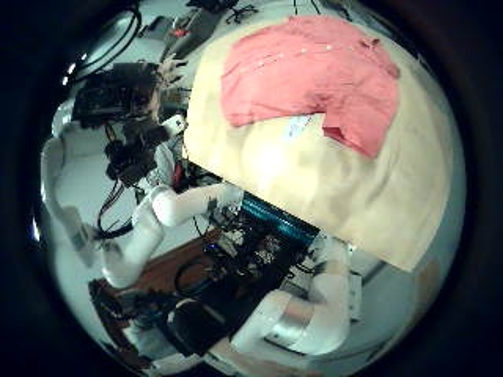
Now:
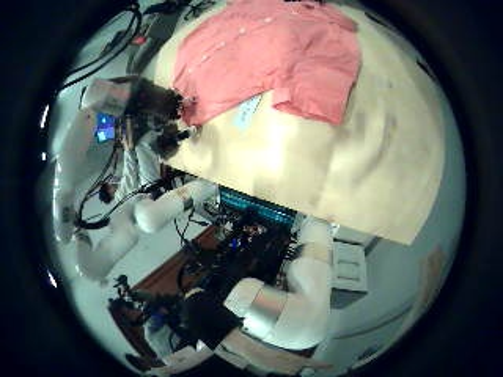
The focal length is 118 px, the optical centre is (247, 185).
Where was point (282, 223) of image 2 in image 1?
[299, 240]
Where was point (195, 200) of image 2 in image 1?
[219, 202]
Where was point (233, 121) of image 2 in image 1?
[281, 134]
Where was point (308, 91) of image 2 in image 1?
[353, 124]
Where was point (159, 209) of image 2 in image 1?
[183, 204]
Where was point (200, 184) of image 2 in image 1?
[227, 188]
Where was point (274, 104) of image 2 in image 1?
[324, 127]
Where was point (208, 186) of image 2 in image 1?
[233, 191]
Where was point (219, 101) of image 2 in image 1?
[269, 109]
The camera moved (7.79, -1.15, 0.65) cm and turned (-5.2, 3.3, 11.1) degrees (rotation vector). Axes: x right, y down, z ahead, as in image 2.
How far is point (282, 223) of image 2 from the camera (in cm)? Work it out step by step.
In image 1: (299, 240)
Lens distortion: too large to triangulate
Depth by eye ≈ 40.4 cm
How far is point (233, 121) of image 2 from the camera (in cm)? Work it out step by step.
In image 1: (281, 134)
Lens distortion: small
Corrected for the turn = (281, 134) rotated by (5.2, -3.3, -11.1) degrees = (263, 116)
Disparity in x = 263 - 233 = 30 px
Pixels from centre = 263 - 247 = 16 px
Depth = (focal length × move right - pixels from centre × move ahead) / disparity = (118 × 7.79 - 16 × 0.65) / 30 = (919.22 - 10.4) / 30 = 908.82 / 30 = 30.3 cm
